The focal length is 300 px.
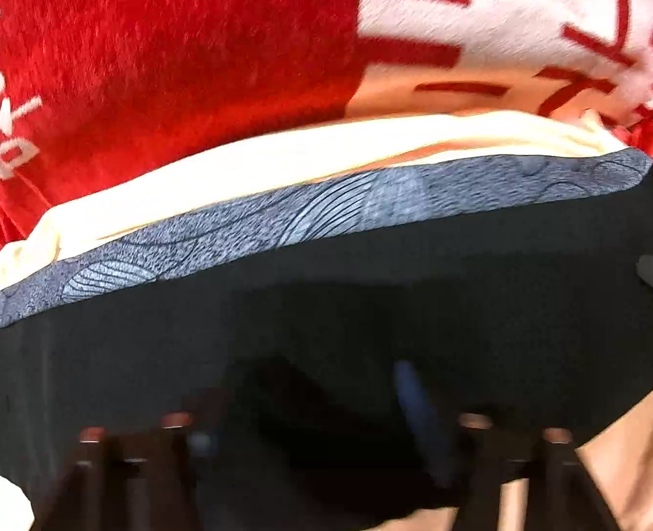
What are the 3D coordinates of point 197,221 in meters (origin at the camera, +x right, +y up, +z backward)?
(-0.119, 0.042, -0.255)

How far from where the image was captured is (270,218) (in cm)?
25.6

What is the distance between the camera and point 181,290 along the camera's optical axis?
0.25m

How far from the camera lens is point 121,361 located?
228 millimetres

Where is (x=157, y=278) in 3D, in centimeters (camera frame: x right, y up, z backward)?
(-16.4, -1.1, -25.7)

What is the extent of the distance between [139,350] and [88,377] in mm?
86

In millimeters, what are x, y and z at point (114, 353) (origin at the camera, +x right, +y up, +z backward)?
(-212, -86, -232)

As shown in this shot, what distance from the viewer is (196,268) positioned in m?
0.26

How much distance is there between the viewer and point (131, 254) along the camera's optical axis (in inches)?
10.08

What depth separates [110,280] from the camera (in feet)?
0.84

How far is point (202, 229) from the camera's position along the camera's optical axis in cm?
25.6

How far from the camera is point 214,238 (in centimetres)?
25.7

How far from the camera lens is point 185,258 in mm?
257
